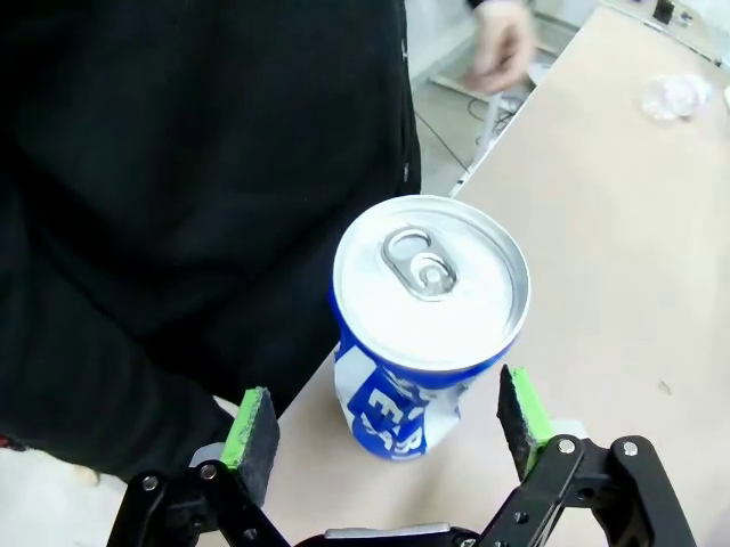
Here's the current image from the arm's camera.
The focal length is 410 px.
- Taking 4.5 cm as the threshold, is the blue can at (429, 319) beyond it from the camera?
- Yes
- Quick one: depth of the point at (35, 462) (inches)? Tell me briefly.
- Seen from the camera, the point at (35, 462) lies at a depth of 33.6 in.
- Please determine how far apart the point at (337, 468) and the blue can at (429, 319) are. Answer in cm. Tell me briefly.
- From the point at (337, 468) to the blue can at (429, 319) it is 12.8 cm.
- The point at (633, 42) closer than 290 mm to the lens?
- No
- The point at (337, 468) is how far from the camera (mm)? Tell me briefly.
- The point at (337, 468) has a depth from the camera of 189 mm.
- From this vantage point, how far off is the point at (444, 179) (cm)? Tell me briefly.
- The distance from the camera to the point at (444, 179) is 151.3 cm.
